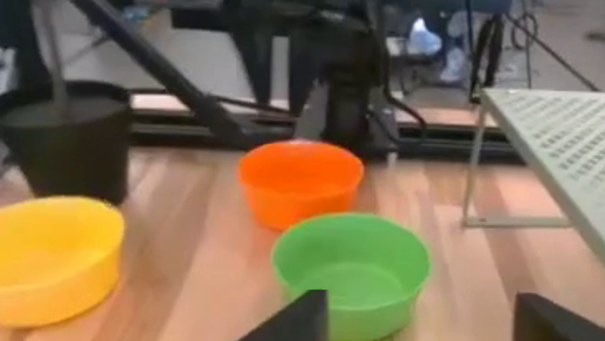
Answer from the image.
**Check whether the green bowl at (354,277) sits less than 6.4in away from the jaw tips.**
No.

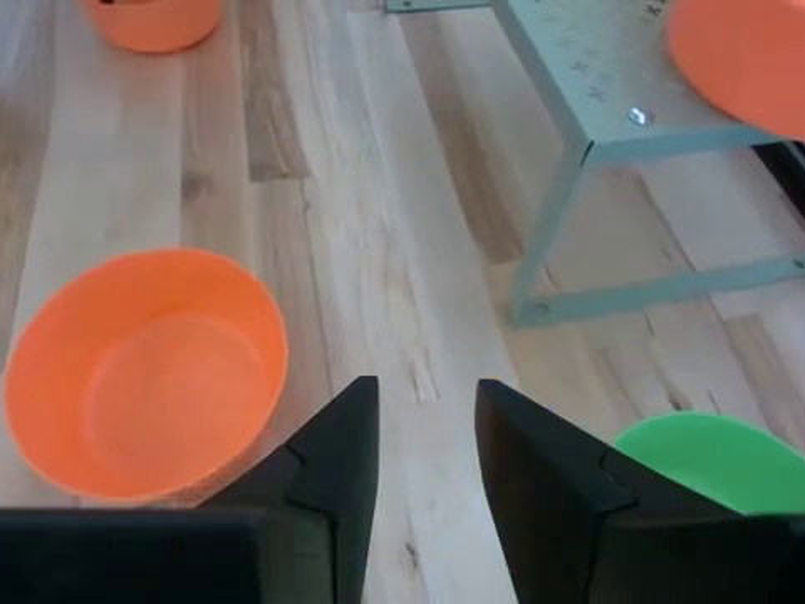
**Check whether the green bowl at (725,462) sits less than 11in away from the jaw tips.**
Yes.

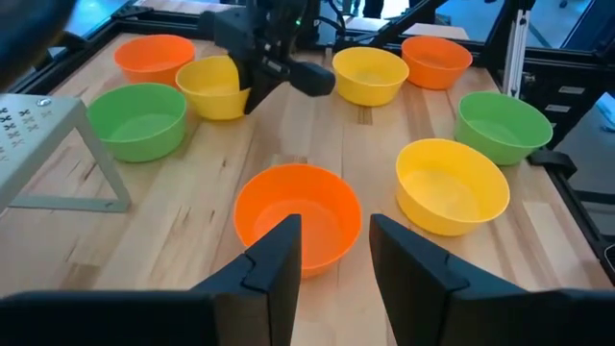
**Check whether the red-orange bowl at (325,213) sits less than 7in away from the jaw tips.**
No.

